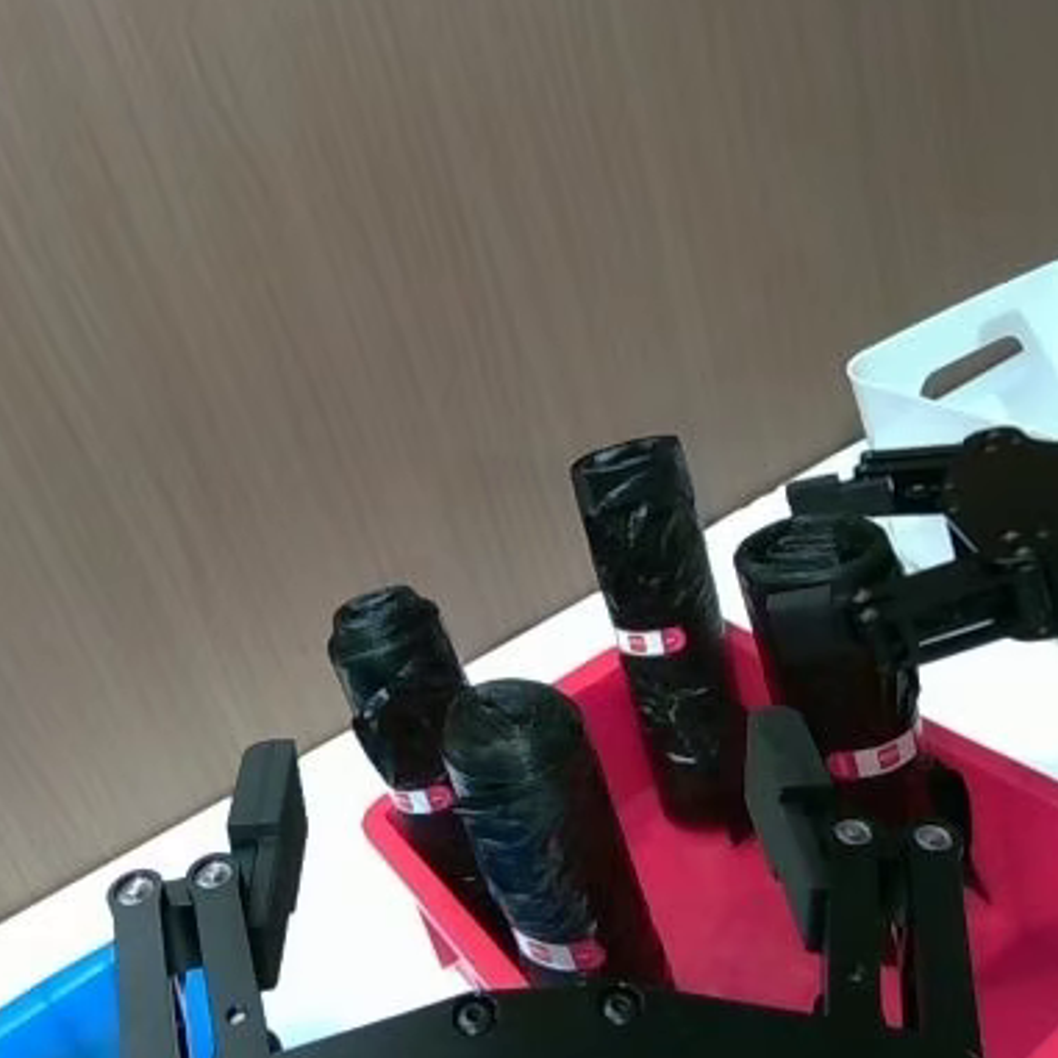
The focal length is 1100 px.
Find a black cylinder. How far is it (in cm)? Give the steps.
Location: (534, 803)
Opposite edges: (480, 865), (613, 819)
Size in pixels = sqrt((613 - 480)^2 + (865 - 819)^2) = 141 px
Real size ≈ 4.0 cm
Depth = focal length * real size / size in pixels = 1100 * 4.0 / 141 = 31.2 cm
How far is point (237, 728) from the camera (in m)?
0.58
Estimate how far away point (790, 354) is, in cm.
70.9
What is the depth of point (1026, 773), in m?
0.35
